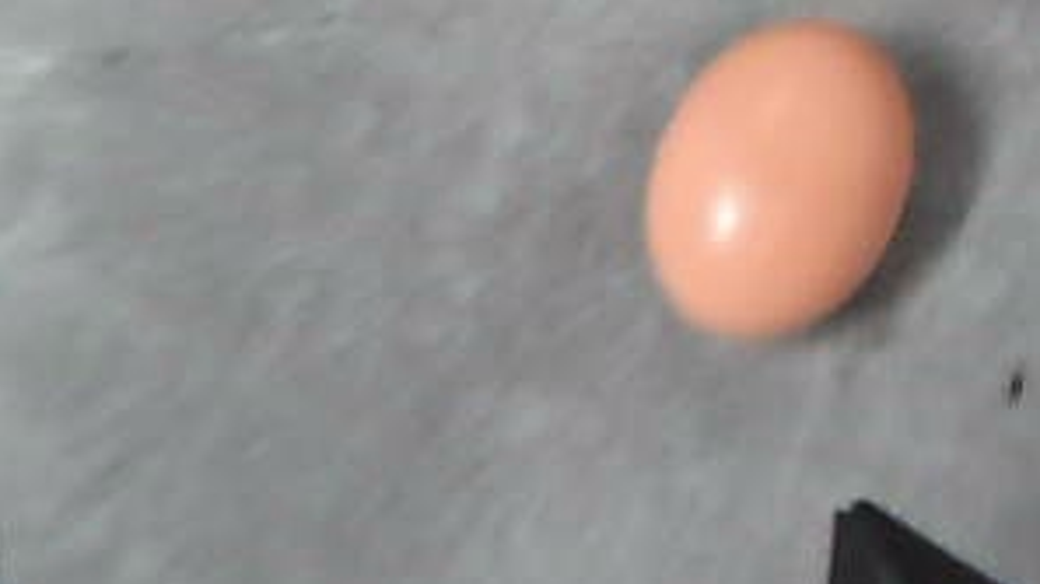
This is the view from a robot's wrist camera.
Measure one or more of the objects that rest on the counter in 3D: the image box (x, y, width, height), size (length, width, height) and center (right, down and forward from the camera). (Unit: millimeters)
- brown egg: [644, 21, 270, 315], [56, 40, 35], [47, -17, 285] mm

